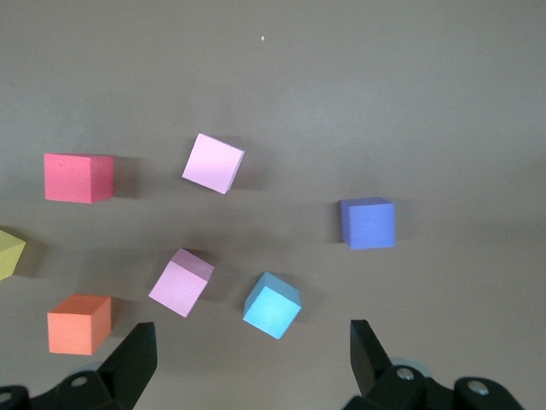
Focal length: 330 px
Prompt: In the wrist-mounted camera's picture, how far above or below the tool's aim does the red block at [80, 178] appear?
1) up: 65 mm
2) down: 65 mm
Response: 1

Prompt: What's the remaining forward stroke to the orange cube at [80, 322]?
1) 281 mm
2) 584 mm
Response: 1

Prompt: How far is the red block at [80, 178] in front of your fingers, counting only the direction they point?
1) 431 mm
2) 104 mm
3) 166 mm
4) 268 mm
Response: 4

Prompt: sideways move needed to align with the orange cube at [80, 322]?
1) right: 258 mm
2) left: 258 mm
Response: 2

Prompt: How far must the arm move sideways so the gripper is aligned with the red block at [80, 178]?
1) left: 236 mm
2) right: 236 mm
Response: 1

